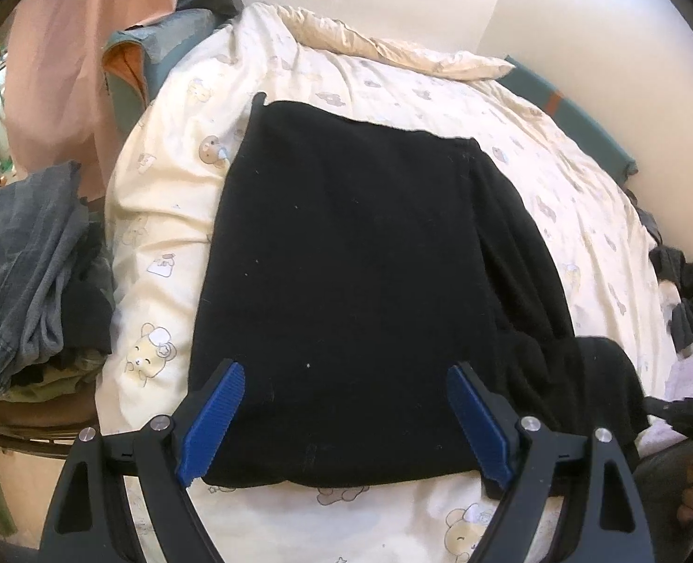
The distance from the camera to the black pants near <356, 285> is twenty-six centimetres.
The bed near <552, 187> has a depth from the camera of fifty-six centimetres.
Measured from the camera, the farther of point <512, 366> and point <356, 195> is point <356, 195>.
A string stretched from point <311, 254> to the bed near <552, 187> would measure sixty-six centimetres.
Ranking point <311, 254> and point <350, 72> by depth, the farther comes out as point <350, 72>.
